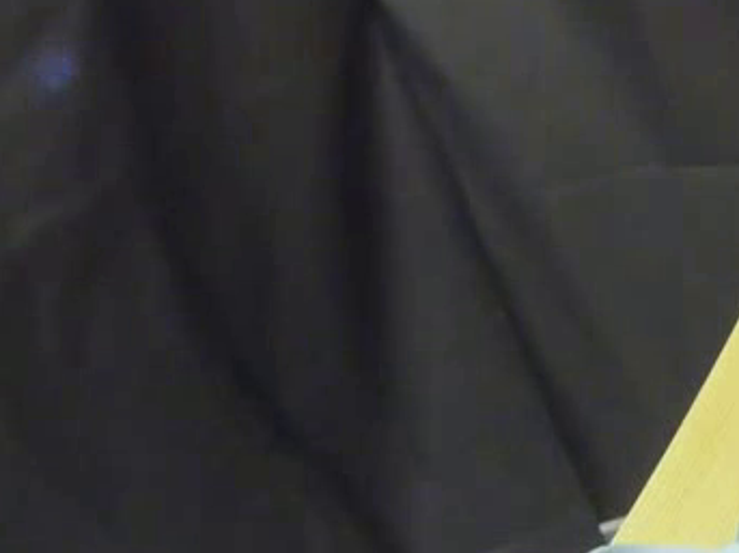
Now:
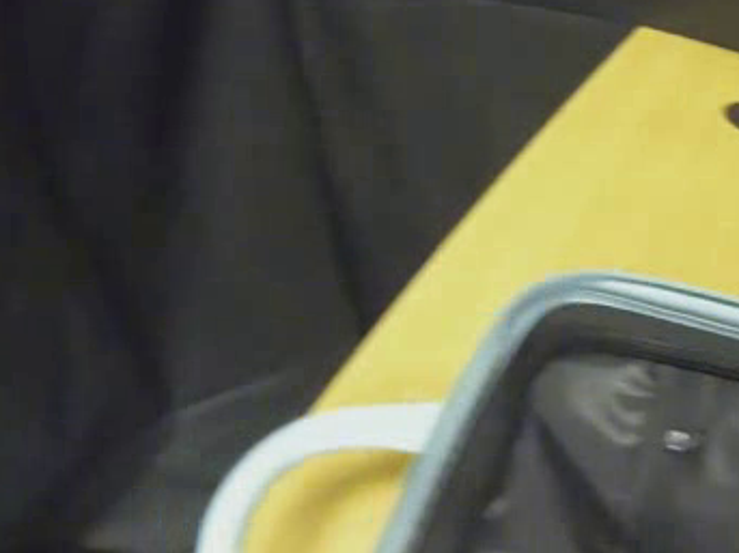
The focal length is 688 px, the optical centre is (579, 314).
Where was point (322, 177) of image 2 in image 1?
[535, 355]
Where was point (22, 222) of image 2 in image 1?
[238, 435]
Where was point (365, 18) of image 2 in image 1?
[543, 199]
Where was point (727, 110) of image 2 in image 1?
out of view
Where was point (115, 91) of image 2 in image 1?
[309, 304]
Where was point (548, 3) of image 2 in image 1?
[719, 159]
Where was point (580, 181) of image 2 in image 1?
out of view
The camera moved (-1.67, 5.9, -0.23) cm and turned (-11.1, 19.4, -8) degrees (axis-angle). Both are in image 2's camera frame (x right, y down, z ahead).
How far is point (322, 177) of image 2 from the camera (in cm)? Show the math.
Same point in image 1: (535, 355)
Lens distortion: too large to triangulate
Depth ≈ 76.7 cm
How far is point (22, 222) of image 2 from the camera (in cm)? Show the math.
Same point in image 1: (238, 435)
Lens distortion: too large to triangulate
Depth ≈ 44.4 cm
